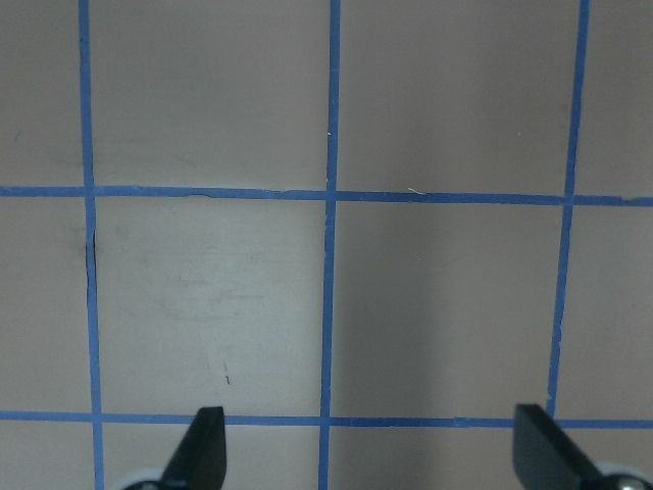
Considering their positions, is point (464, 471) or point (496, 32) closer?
point (496, 32)

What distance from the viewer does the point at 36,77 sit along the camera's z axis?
455 millimetres

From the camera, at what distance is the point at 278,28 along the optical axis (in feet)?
1.488

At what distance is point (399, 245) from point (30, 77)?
0.397 meters

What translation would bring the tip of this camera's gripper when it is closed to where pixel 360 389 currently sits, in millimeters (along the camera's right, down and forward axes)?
(19, 94, 336)

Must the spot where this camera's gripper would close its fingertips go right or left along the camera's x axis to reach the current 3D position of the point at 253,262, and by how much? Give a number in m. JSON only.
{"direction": "left", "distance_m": 0.090}

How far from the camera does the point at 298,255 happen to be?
1.572 ft

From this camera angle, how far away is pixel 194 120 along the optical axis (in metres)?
0.463

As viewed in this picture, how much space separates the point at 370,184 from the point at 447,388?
0.752 feet

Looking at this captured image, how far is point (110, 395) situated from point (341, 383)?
0.793 feet

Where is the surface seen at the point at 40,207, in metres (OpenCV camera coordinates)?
(-0.290, -0.036, 0.470)

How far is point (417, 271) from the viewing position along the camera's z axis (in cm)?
48.3

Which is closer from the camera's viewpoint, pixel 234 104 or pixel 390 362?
pixel 234 104

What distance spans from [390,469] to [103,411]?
1.017 feet

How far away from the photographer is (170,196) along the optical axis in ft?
1.544

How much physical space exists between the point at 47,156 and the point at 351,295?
332 millimetres

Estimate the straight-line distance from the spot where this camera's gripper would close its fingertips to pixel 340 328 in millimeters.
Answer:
329

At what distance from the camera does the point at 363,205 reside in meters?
0.474

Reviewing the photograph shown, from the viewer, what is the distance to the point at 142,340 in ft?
1.598

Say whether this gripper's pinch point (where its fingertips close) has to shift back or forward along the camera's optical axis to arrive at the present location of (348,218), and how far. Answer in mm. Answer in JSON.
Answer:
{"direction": "forward", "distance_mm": 315}

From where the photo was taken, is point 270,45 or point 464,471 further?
point 464,471

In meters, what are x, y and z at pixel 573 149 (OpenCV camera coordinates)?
(0.243, -0.095, 0.472)

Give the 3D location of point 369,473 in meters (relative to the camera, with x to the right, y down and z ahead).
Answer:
(0.042, 0.246, 0.508)

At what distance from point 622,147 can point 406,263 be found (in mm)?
246

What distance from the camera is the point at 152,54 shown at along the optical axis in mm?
455
